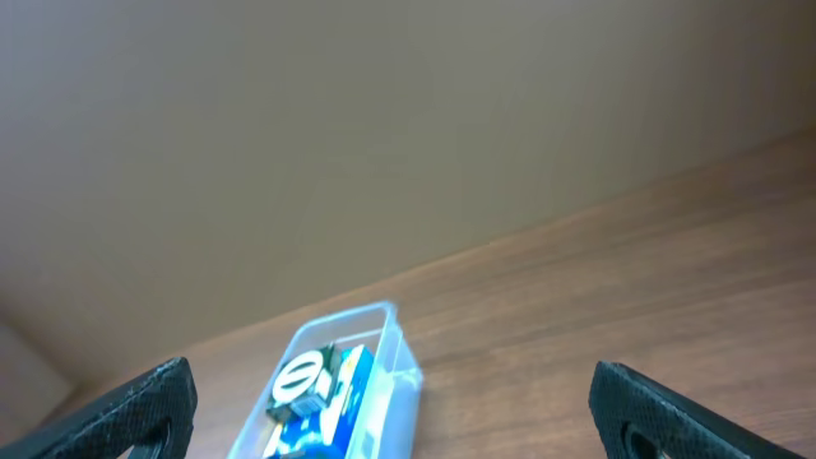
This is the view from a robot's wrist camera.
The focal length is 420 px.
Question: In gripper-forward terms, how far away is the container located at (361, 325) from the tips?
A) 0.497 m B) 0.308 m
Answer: B

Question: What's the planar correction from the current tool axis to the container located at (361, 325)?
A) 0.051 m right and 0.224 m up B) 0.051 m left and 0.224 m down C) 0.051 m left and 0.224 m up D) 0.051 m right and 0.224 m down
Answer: B

